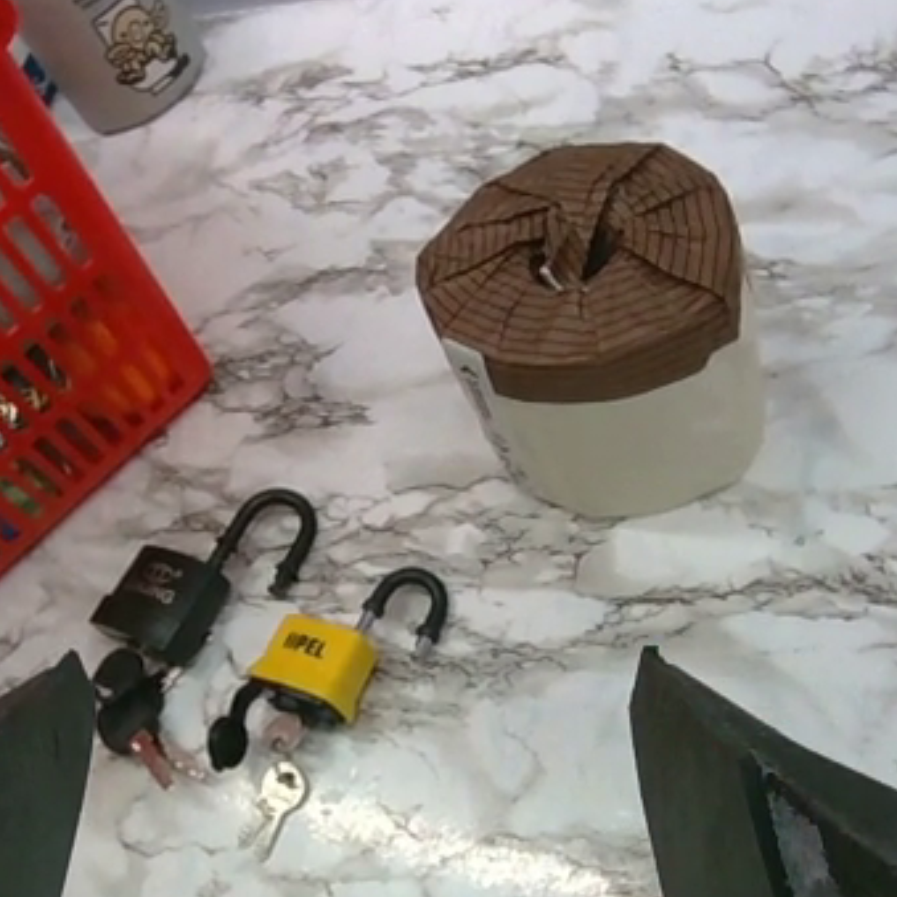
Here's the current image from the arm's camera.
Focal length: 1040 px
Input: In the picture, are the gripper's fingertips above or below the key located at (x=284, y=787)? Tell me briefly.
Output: In the picture, the gripper's fingertips are above the key located at (x=284, y=787).
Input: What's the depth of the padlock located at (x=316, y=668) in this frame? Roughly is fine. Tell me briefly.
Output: I'd say 43 centimetres.
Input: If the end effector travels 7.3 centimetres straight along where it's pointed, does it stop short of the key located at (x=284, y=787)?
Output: Yes.
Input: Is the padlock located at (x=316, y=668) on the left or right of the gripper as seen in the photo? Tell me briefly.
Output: That's left.
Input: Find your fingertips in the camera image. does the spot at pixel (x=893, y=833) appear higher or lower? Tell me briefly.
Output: In the camera image, the spot at pixel (x=893, y=833) appears lower than the fingertips.
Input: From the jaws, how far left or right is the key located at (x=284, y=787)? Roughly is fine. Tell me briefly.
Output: It's 4 centimetres to the left.
